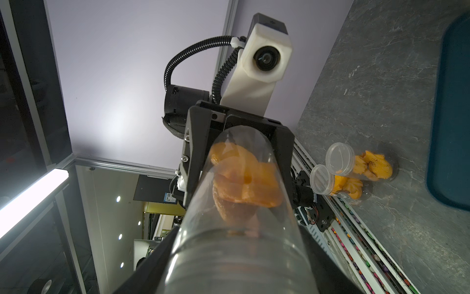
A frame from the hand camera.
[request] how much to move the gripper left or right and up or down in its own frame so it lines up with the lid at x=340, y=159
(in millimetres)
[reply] right by 209, down by 90
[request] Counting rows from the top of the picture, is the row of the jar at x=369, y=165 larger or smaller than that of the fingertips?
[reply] Smaller
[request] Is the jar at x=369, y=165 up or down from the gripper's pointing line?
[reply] down
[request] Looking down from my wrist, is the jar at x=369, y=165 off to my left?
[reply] No
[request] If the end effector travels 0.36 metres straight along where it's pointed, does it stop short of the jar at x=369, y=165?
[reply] No
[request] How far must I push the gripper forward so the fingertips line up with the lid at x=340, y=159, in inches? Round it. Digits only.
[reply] 9
